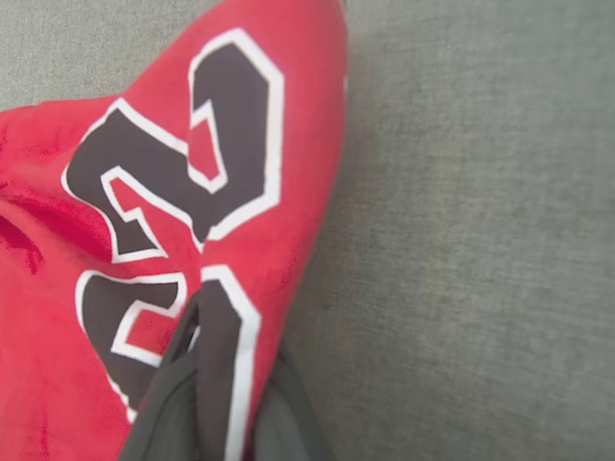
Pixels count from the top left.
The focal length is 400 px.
Operator: Roughly how far is point column 587, row 132 from point column 99, row 57 in the actual scene (inches)? Roughly is fine.
Robot: 7 inches
Operator: Quick one: depth of point column 530, row 212 (inches)? Roughly is fine.
Robot: 4 inches
Operator: Give the 3D distance separating point column 481, row 160 and point column 551, row 445. (in inches) Roughly is fine.
Robot: 2 inches
